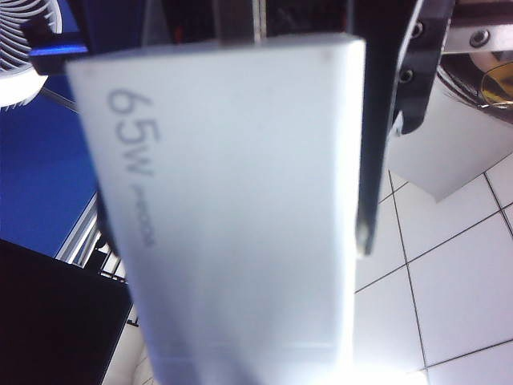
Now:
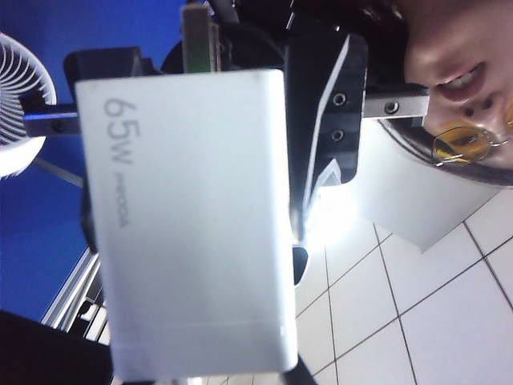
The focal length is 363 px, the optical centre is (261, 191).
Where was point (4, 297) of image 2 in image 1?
[17, 232]
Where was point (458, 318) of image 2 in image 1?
[467, 268]
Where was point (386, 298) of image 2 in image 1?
[396, 246]
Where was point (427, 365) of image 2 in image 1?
[432, 310]
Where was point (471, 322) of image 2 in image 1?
[481, 272]
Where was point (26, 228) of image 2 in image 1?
[36, 162]
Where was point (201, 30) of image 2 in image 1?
moved
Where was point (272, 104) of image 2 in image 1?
moved
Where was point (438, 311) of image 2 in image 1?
[448, 260]
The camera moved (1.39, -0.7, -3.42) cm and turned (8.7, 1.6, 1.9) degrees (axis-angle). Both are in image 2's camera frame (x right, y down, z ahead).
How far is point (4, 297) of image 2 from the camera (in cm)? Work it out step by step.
Same point in image 1: (17, 232)
Lens distortion: small
Without the rotation = (17, 232) rotated by (-8.7, -1.6, -1.9) degrees = (-4, 299)
Disparity in x = -4 - 4 = -8 px, too small to triangulate
Depth: about 56.8 cm
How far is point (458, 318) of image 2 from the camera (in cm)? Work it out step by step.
Same point in image 1: (467, 268)
Lens distortion: small
Without the rotation = (467, 268) rotated by (-8.7, -1.6, -1.9) degrees = (466, 319)
Disparity in x = 466 - 458 = 8 px, too small to triangulate
Depth: about 151.9 cm
